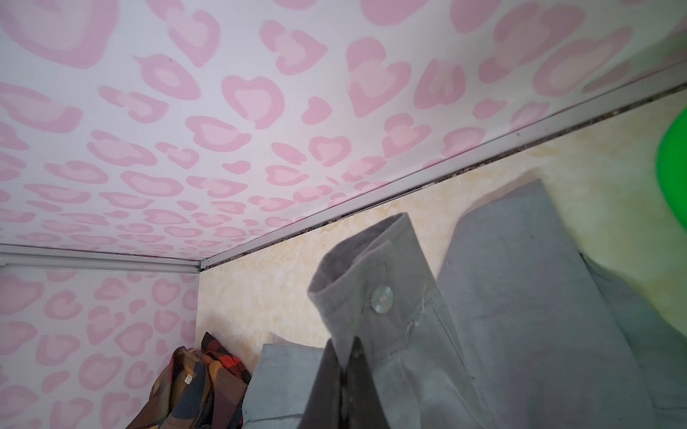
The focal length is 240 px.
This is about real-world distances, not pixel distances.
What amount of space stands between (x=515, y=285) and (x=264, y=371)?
0.423 meters

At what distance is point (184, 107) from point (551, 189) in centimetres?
40.5

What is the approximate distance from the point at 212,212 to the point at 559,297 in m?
0.521

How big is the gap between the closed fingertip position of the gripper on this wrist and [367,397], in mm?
31

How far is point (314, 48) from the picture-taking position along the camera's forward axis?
199mm

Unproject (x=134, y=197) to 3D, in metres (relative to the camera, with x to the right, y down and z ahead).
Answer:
(-0.325, -0.026, 0.377)

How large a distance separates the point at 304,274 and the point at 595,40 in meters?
0.465

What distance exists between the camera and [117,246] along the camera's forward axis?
1.825 ft

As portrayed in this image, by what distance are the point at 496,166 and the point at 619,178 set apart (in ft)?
0.355

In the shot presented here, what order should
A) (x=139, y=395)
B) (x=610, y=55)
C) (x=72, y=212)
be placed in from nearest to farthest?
(x=610, y=55) → (x=72, y=212) → (x=139, y=395)

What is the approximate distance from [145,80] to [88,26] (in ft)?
0.141

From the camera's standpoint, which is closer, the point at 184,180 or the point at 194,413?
the point at 184,180

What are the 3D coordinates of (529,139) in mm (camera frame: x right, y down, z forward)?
(236, -90, 301)

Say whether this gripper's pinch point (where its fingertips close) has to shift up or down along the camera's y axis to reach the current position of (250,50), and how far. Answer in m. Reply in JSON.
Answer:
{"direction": "up", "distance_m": 0.176}

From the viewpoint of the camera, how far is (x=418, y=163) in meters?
0.372

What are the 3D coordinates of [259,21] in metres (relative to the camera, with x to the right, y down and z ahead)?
(-0.061, -0.134, 0.178)

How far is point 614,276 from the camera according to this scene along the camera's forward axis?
0.761ft

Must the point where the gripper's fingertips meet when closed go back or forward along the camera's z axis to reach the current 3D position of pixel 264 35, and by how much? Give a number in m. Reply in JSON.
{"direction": "forward", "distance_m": 0.092}

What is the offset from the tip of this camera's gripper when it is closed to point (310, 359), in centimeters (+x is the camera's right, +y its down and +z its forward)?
(-5.4, 18.5, 32.4)

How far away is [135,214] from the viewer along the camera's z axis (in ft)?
1.392

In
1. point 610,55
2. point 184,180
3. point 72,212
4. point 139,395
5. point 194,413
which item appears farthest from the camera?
point 139,395

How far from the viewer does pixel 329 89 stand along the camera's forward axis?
0.235 m

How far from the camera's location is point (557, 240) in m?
0.262

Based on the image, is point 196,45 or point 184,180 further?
point 184,180

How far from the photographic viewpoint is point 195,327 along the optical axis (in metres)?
0.724

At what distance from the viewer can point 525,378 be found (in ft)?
0.830

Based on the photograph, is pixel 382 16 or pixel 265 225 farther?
pixel 265 225
